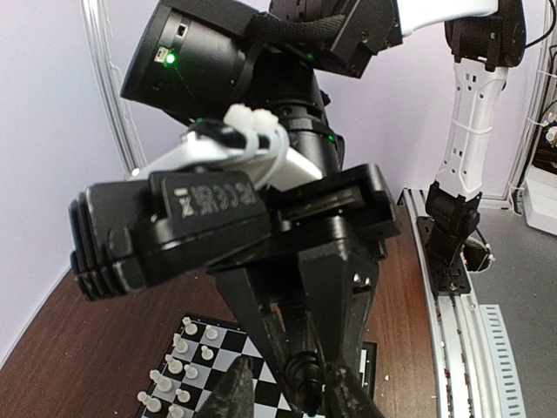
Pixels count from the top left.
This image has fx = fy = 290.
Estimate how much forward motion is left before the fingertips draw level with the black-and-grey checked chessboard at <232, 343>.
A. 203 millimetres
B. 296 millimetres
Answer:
A
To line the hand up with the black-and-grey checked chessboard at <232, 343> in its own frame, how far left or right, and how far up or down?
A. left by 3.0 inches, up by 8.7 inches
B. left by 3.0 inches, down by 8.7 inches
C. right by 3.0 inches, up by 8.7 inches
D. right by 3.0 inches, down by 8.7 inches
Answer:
B
